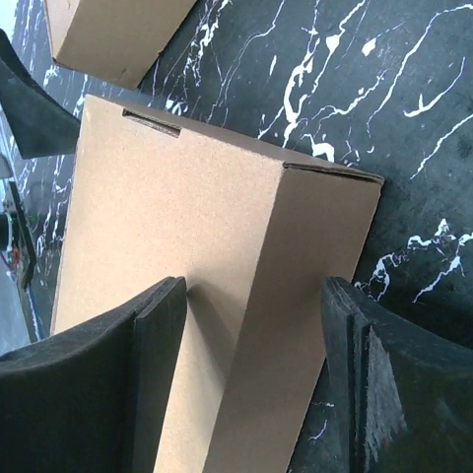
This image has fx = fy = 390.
The box at (x=110, y=39), left of the hand or right of it?
left
Is the gripper going to be short of the box at (x=110, y=39) even after moving 38 cm in the direction it points?
no
